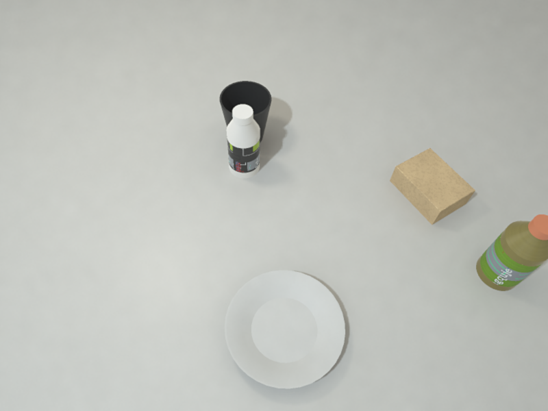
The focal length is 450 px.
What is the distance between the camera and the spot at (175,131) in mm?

In camera coordinates, the spot at (175,131) has a depth of 800 mm.

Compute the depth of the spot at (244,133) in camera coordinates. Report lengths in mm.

The distance from the camera to the spot at (244,133) is 667 mm.

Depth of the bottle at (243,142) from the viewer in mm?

From the lens, the bottle at (243,142) is about 674 mm away.

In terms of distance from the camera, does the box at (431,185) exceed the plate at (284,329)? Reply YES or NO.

YES

